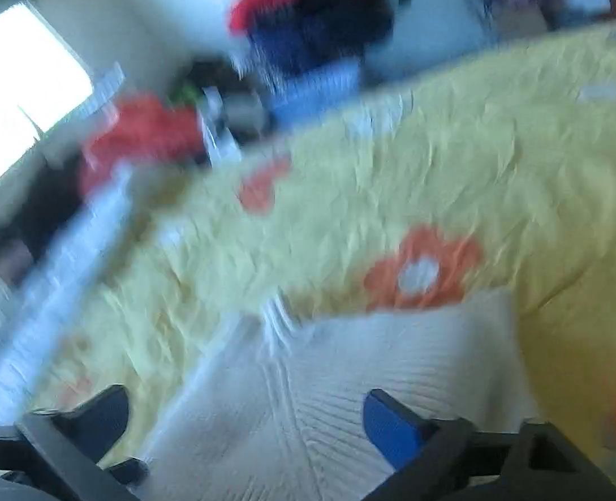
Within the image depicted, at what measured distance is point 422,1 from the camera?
1.40 m

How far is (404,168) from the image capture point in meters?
0.43

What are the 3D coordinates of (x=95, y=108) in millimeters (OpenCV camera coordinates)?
(-1167, -837, 2078)

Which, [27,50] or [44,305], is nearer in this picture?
[44,305]

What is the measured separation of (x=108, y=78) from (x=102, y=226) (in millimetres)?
2061

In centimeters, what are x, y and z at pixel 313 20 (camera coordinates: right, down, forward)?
(4.1, -84.1, 137.9)

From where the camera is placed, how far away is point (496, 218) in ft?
1.01

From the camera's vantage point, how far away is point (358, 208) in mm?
422

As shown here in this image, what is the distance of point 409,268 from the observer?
32.7cm

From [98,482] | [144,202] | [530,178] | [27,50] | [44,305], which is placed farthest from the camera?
[27,50]

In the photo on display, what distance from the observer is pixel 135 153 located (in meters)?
0.94

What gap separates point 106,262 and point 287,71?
1132 millimetres

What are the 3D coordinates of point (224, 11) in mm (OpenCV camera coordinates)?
(-452, -1464, 2231)

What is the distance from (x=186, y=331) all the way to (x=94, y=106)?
218.9 cm

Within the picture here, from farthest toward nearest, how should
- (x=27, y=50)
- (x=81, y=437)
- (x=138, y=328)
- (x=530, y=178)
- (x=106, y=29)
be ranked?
(x=106, y=29)
(x=27, y=50)
(x=138, y=328)
(x=530, y=178)
(x=81, y=437)

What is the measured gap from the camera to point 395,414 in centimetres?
10.7

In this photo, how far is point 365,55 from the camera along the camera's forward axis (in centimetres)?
151.4

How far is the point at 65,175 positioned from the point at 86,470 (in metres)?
1.19

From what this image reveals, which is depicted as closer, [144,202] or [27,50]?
[144,202]

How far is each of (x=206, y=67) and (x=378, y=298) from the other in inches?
97.96

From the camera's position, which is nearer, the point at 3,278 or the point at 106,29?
the point at 3,278

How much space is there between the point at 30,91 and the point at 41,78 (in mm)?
118

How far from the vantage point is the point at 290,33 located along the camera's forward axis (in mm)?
1427
